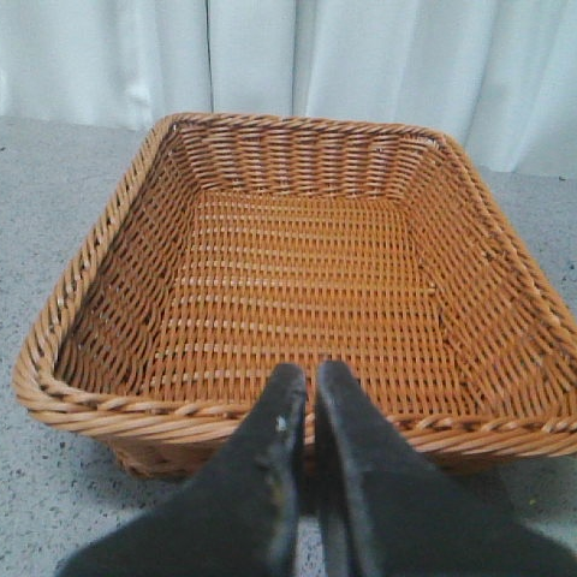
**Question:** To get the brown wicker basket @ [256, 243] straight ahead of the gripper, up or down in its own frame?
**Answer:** down

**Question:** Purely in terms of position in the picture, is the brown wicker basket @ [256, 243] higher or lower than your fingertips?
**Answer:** higher

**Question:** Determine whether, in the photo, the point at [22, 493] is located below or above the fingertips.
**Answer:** below

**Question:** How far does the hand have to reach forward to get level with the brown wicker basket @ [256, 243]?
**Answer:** 30.4cm

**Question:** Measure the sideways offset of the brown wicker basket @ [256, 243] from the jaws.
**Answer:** left by 3.3cm

